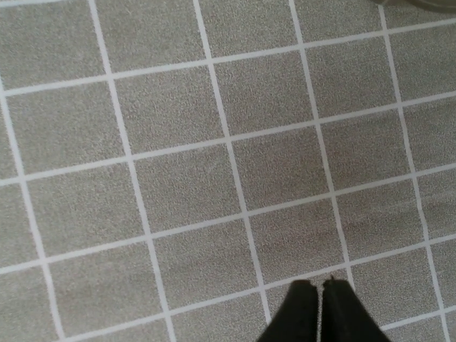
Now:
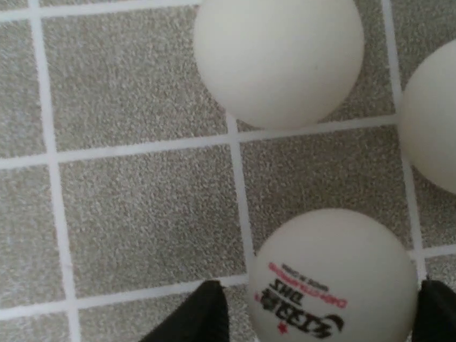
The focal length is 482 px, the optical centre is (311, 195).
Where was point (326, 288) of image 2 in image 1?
out of view
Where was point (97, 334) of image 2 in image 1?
out of view
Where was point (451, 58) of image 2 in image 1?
out of view
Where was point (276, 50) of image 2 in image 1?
out of view
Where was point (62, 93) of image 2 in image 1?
out of view
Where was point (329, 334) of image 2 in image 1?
out of view
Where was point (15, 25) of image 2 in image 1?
out of view
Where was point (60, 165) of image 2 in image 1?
out of view
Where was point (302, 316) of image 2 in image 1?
out of view
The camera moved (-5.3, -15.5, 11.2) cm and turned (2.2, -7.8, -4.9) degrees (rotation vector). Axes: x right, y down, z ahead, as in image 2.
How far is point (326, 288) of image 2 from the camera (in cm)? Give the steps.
In image 1: out of view, so can't triangulate
Estimated depth ≈ 9.7 cm
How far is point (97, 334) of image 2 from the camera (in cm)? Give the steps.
In image 1: out of view, so can't triangulate
Estimated depth ≈ 12.8 cm
